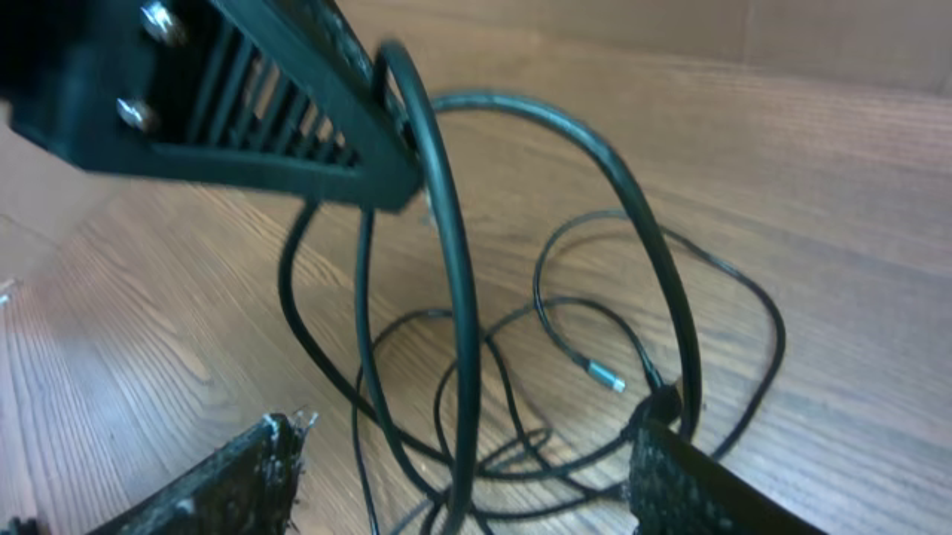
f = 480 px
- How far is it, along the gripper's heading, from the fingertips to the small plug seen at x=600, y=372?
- About 21.0 cm, forward only.
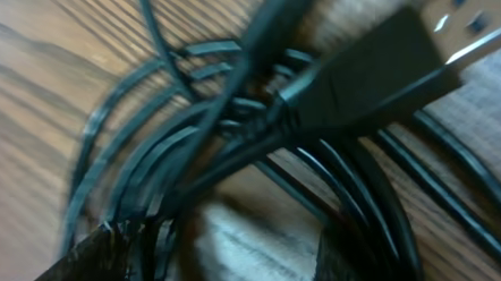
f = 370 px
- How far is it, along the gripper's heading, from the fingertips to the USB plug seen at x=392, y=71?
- About 0.7 cm, forward only.
